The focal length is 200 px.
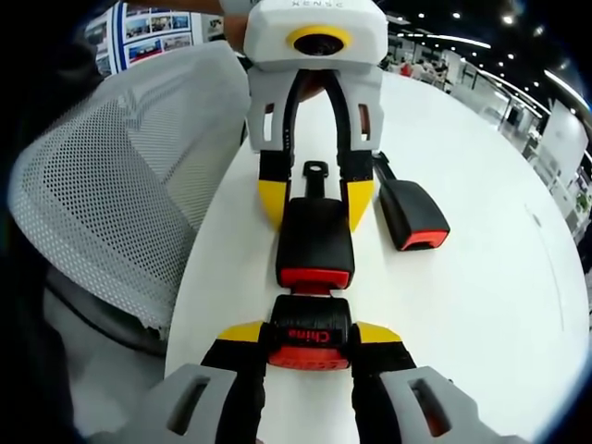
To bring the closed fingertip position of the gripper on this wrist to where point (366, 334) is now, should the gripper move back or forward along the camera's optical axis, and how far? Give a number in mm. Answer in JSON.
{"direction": "back", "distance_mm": 39}

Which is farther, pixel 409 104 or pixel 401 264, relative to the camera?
pixel 409 104

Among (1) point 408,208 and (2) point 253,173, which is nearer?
(1) point 408,208

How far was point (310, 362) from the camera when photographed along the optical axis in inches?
3.49

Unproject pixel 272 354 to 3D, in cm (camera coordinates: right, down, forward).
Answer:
(-1.6, 6.9, 9.1)

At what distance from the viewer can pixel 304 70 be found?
0.343ft

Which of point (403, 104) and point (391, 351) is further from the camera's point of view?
point (403, 104)

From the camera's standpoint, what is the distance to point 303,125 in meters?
0.301

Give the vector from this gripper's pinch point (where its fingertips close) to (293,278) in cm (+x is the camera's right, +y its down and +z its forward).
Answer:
(-1.0, -2.9, 0.3)

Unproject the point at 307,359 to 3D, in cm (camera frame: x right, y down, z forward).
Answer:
(0.3, 7.0, 8.9)

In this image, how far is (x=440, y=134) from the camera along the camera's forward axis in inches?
13.12

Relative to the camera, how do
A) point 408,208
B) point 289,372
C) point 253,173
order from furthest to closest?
point 253,173, point 408,208, point 289,372

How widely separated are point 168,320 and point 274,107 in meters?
0.191

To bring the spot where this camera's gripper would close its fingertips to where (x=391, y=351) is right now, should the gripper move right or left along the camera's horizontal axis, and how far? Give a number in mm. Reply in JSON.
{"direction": "right", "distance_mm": 36}

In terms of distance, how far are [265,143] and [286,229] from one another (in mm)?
65

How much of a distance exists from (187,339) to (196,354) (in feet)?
0.046

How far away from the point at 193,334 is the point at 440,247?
0.775ft

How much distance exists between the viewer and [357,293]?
5.53 inches

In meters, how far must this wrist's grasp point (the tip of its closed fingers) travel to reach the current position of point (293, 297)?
0.024

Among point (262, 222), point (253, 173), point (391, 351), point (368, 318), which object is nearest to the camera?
point (391, 351)

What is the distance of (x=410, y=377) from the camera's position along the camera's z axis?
0.154 ft

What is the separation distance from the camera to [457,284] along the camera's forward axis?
13.8 centimetres

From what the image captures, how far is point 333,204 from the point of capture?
161mm

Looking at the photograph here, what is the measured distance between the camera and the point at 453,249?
161 millimetres

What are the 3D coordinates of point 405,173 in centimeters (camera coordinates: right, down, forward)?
(13.8, -7.5, 22.9)

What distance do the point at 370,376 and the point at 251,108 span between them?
165 mm

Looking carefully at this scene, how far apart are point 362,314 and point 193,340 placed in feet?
0.424
